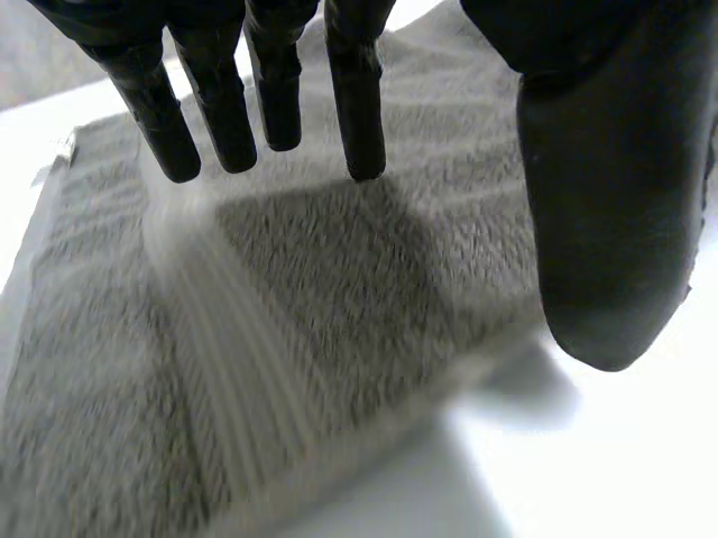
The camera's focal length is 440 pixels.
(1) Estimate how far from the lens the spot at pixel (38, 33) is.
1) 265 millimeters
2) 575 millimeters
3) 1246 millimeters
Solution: 2) 575 millimeters
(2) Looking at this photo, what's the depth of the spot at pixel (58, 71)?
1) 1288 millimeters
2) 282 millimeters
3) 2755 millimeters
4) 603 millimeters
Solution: 4) 603 millimeters
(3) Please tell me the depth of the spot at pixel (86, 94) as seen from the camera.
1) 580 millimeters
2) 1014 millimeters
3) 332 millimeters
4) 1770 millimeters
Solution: 1) 580 millimeters
